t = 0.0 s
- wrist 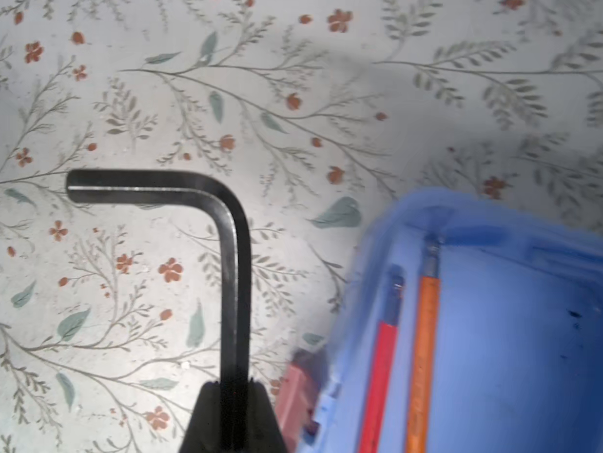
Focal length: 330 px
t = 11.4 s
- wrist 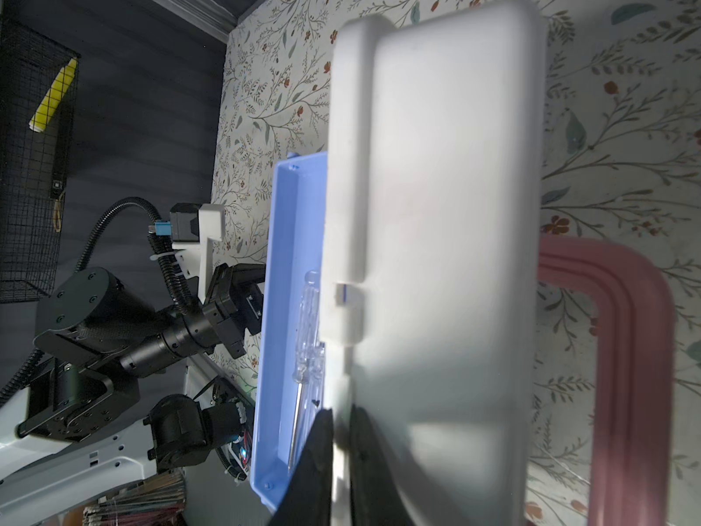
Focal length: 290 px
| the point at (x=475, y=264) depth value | 73mm |
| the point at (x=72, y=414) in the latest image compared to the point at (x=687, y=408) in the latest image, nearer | the point at (x=687, y=408) in the latest image |
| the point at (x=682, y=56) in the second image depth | 191mm |
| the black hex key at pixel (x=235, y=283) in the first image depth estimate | 80mm |
